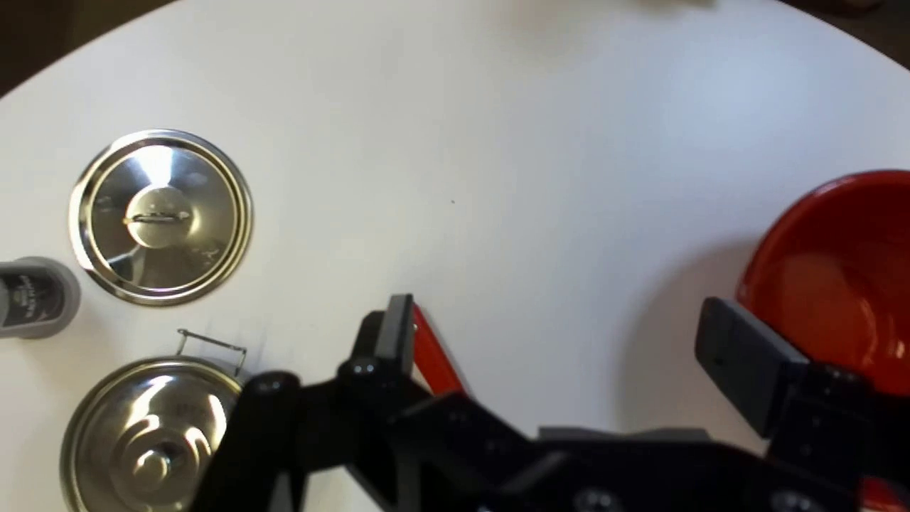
Relative to the camera, the metal lid at (159,203) sits at a depth of 305 millimetres.
The physical width of the metal lid at (159,203) comes out to 103 millimetres.
